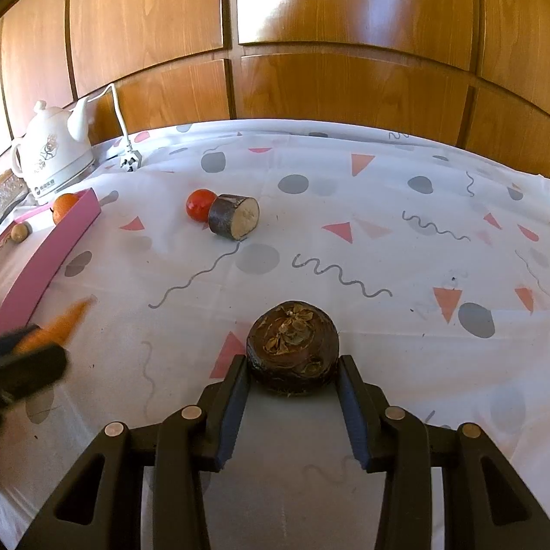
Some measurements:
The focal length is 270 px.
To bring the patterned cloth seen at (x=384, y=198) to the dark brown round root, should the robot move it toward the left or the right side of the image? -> left
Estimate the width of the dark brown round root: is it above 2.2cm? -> yes
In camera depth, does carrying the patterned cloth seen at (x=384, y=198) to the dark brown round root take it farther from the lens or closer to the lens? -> closer
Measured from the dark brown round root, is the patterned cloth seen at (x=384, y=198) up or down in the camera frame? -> up
